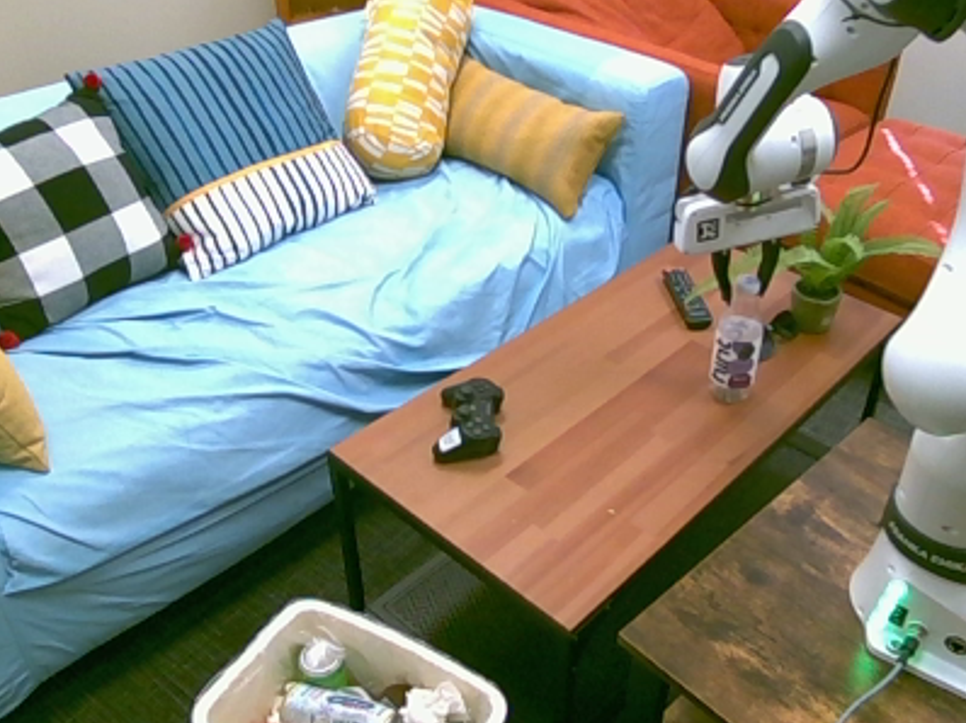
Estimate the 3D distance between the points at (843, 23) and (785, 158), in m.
0.211
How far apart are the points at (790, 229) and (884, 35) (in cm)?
42.6
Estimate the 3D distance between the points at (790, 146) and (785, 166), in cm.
2.2
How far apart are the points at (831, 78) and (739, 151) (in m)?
0.130
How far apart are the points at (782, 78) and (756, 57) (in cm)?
4.4
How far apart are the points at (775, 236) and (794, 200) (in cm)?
5.7
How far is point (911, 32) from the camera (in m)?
0.890
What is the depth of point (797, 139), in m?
1.085
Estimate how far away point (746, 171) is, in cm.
107.1
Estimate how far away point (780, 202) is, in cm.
126.8
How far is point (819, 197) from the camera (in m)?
1.268
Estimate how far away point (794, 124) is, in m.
1.087
